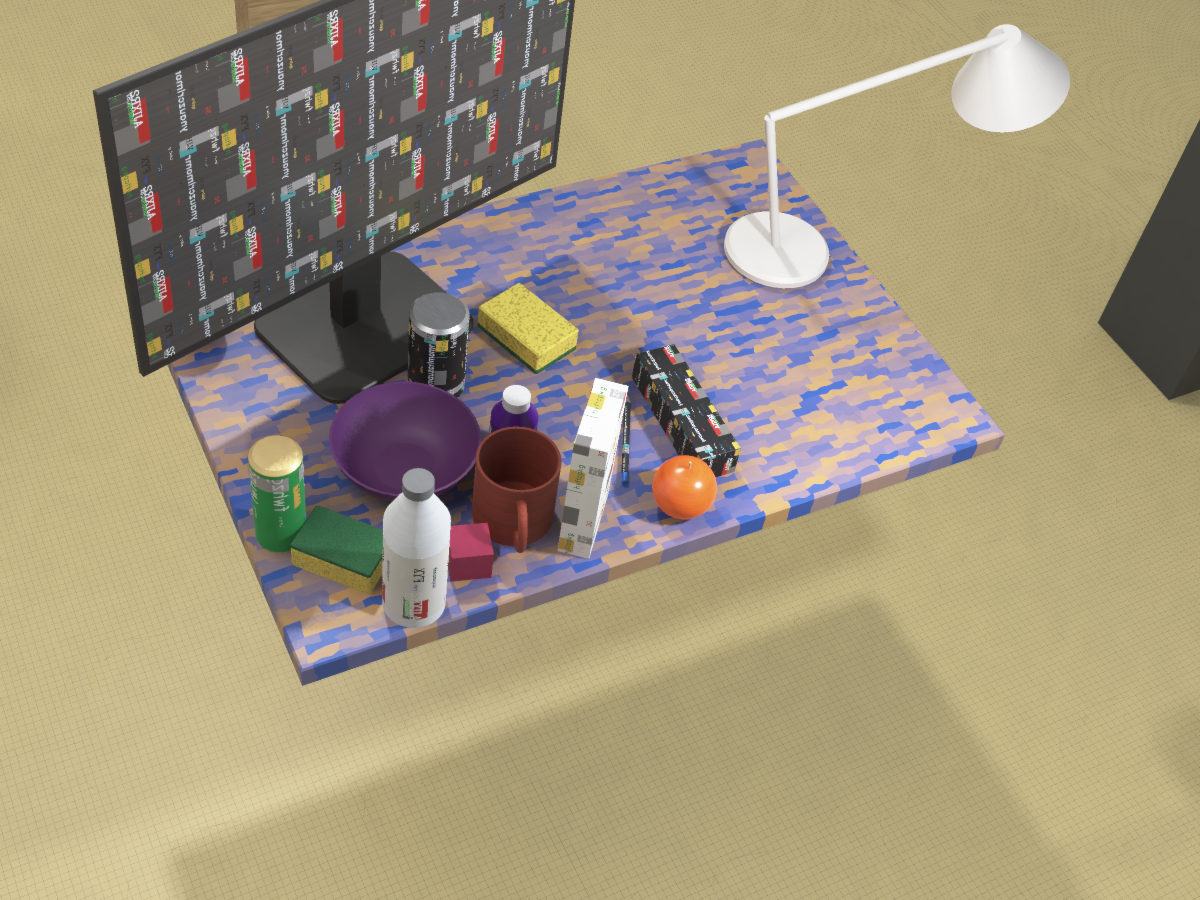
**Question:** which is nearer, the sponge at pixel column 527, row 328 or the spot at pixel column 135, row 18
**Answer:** The sponge at pixel column 527, row 328.

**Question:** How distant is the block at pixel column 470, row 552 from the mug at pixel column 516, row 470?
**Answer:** The distance is about 0.5 ft.

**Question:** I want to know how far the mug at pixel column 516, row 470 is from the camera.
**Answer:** Around 5.6 ft.

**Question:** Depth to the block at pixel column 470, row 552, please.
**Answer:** Looks like 5.2 ft.

